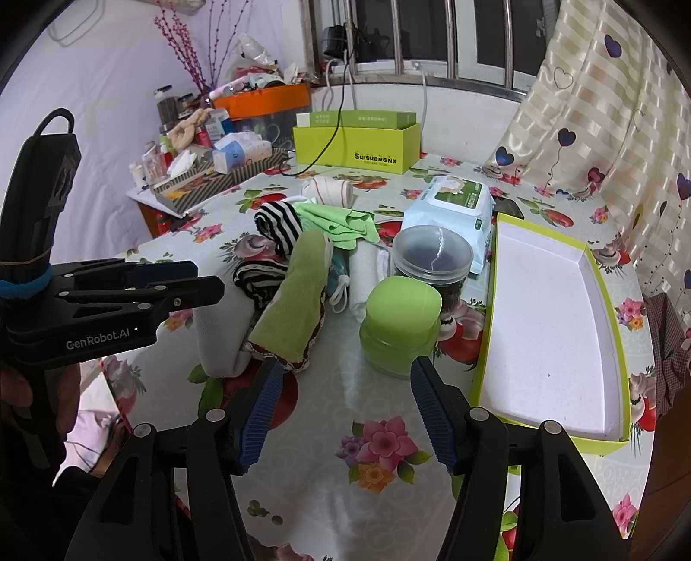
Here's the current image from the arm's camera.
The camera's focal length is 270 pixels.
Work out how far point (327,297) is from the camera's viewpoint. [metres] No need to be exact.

0.25 m.

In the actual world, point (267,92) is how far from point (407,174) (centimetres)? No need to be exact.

44 cm.

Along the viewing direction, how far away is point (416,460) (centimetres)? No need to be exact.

15 cm.

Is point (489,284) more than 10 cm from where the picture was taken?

Yes.

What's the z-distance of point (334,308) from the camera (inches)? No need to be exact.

10 in.

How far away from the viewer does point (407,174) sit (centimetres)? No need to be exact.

50 cm.

